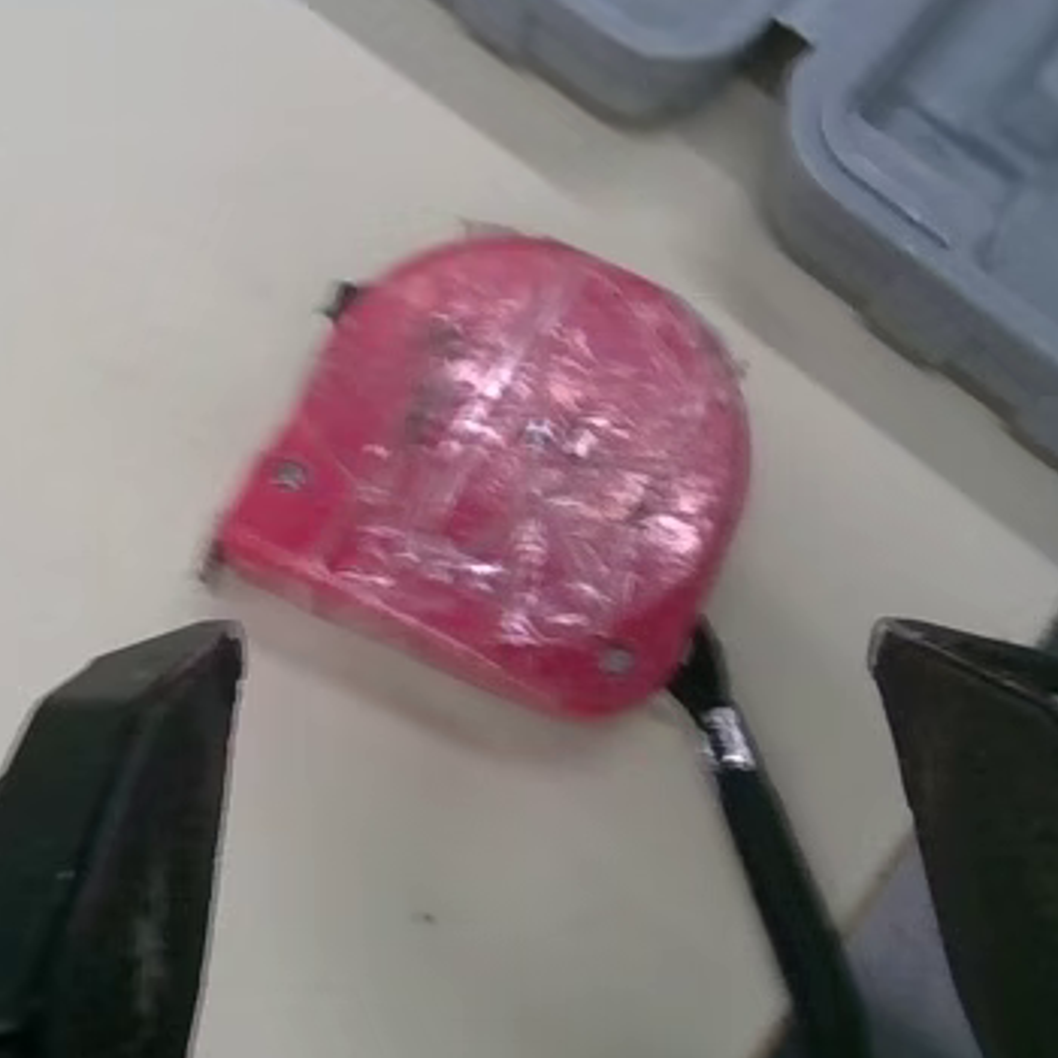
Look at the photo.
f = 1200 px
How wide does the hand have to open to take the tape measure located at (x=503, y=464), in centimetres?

~5.5 centimetres

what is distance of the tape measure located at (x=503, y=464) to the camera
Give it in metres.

~0.144 metres

